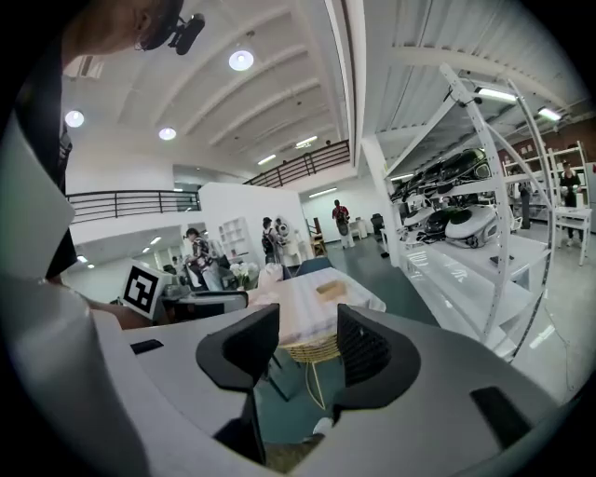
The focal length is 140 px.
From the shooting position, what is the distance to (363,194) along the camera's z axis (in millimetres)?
5413

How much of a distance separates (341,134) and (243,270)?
7.894m

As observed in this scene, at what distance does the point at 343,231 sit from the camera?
4.485 m

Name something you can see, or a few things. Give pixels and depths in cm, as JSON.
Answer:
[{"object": "container", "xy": [330, 288], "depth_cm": 80.5}]

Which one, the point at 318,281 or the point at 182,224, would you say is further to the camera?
the point at 182,224

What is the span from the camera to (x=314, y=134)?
674.8cm

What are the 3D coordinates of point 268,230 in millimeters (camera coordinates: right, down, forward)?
(-737, -141, 2961)

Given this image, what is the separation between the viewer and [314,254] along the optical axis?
3.537m

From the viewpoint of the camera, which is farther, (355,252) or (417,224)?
(355,252)

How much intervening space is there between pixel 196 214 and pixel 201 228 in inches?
24.11

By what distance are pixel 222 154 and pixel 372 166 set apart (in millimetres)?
7438

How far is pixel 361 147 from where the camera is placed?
2.447 meters

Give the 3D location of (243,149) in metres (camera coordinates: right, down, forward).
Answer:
(-3.302, -4.870, 6.725)

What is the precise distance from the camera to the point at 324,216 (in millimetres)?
5979

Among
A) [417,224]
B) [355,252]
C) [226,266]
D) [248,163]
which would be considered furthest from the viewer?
[248,163]

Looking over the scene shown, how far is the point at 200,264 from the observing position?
7.157 feet

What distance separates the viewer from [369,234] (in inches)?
219.61

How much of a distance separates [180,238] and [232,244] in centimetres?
236.2
